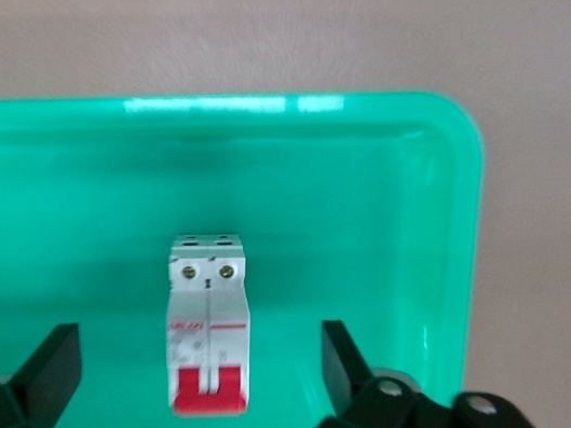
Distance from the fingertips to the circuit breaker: 12mm.
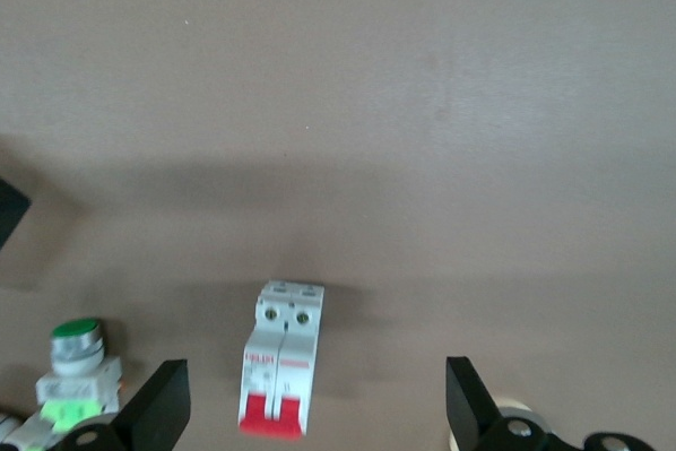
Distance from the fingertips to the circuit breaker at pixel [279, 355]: 70mm.
